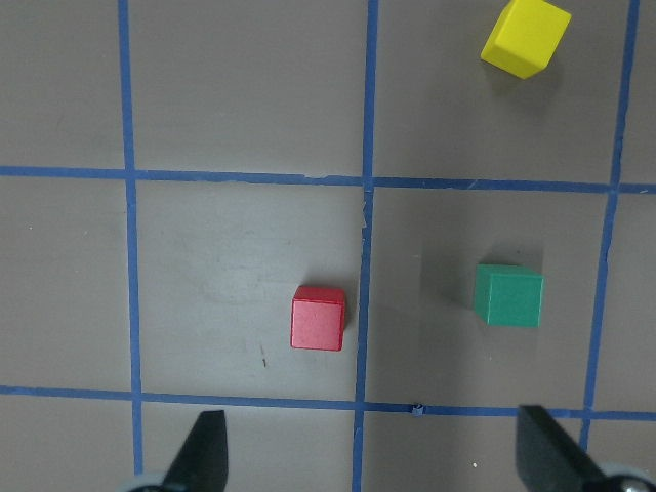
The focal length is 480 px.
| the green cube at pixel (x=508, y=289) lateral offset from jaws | 5.8 inches right |
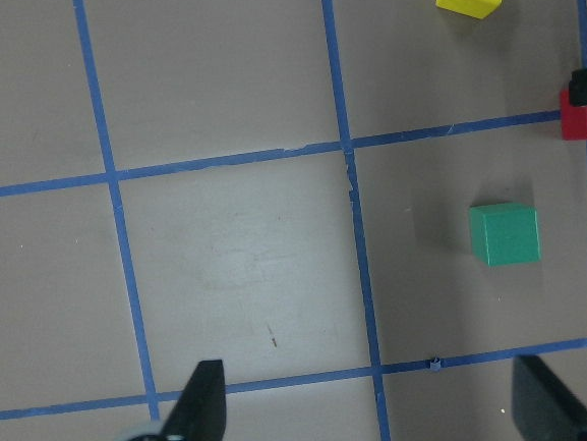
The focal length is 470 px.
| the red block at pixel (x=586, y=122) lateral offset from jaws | 8.5 inches right |
